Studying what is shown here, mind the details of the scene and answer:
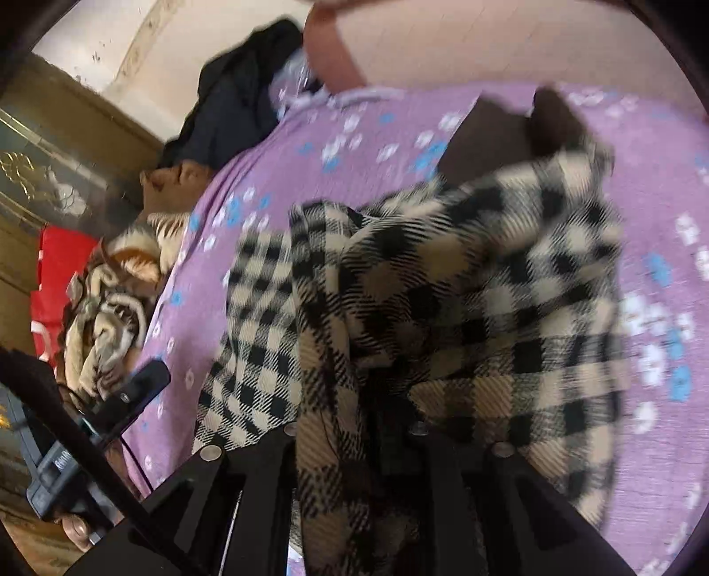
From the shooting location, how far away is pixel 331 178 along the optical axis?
0.30 m

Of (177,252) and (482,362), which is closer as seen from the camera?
(482,362)

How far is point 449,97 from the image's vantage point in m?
0.26

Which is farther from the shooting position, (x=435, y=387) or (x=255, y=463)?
(x=435, y=387)

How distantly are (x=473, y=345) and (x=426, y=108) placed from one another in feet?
1.03

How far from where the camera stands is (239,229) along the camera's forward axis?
34.1cm

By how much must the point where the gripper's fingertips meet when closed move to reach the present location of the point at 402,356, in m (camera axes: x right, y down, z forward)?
(0.022, -0.012, -0.013)

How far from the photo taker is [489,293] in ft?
0.35

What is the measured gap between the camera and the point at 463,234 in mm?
97

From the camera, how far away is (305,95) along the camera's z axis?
0.40 m

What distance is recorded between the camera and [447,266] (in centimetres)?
10.2

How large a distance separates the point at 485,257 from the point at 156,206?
60.7 centimetres

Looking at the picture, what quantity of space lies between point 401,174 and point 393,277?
18.5 cm

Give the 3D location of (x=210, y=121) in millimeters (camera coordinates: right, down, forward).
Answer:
(-276, -357, 399)

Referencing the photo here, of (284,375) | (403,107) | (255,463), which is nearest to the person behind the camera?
(255,463)

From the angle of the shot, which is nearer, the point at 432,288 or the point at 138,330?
the point at 432,288

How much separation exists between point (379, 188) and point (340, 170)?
7.6cm

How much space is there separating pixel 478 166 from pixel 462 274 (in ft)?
0.37

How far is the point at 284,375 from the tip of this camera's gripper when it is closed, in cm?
4.4

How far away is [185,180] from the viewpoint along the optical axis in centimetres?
41.0

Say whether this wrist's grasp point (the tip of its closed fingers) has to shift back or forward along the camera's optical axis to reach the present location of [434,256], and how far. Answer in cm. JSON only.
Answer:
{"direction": "back", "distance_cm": 2.8}

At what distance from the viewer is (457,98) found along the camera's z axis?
254mm

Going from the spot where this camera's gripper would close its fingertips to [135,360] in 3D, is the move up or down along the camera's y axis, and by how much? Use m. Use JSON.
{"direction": "down", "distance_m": 0.066}

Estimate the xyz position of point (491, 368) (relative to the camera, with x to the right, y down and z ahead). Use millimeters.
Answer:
(59, 28, 100)

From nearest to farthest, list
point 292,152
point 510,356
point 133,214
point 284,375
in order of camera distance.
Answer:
point 510,356
point 284,375
point 292,152
point 133,214

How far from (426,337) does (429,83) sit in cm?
39.4

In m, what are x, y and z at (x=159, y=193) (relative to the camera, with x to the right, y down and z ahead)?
(-0.400, -0.227, 0.435)
